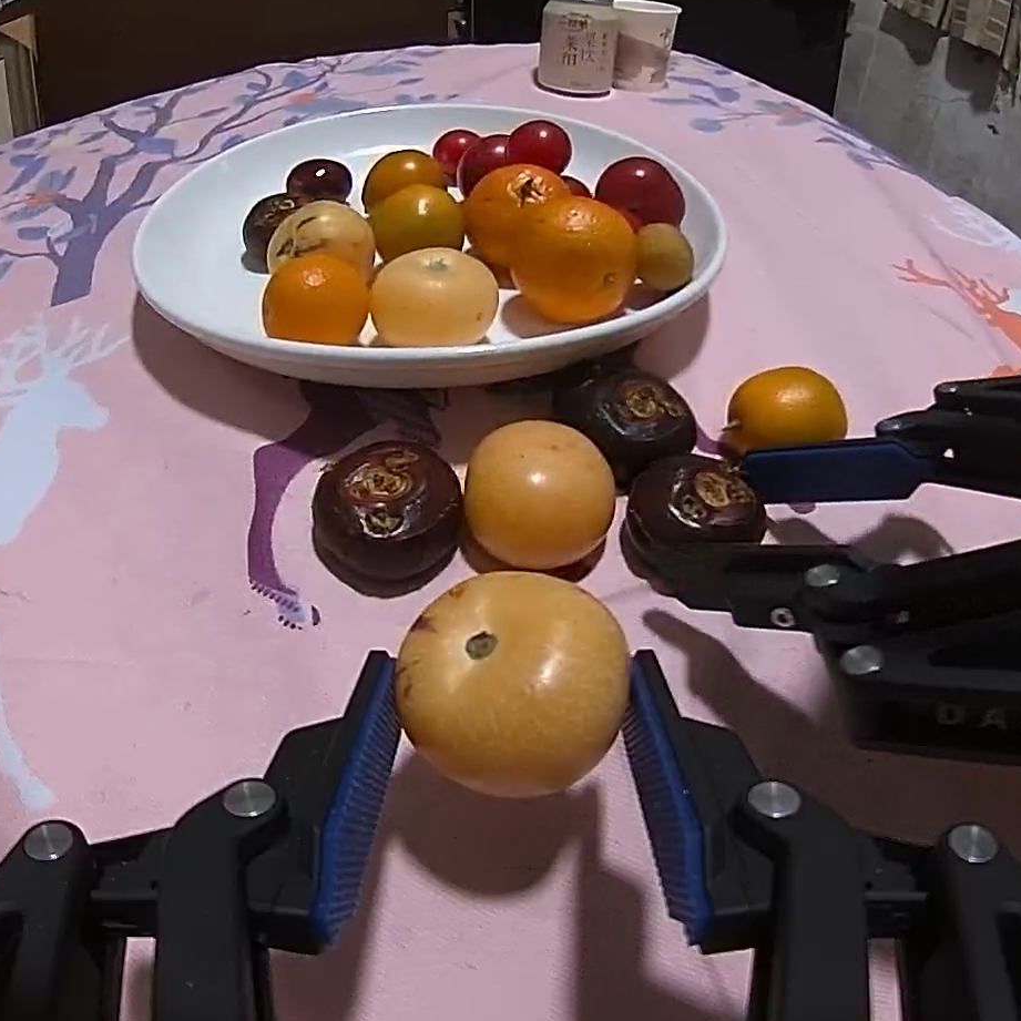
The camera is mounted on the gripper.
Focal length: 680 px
> How wide do my fingers need to spread to hold the pale yellow-orange fruit near x=512, y=704?
~3.9 centimeters
> Depth estimate for the paper cup near x=644, y=44, please.
~49.8 centimeters
> Please identify which of the drink can near x=575, y=44 and the pale yellow-orange fruit near x=512, y=704 is nearest the camera.
the pale yellow-orange fruit
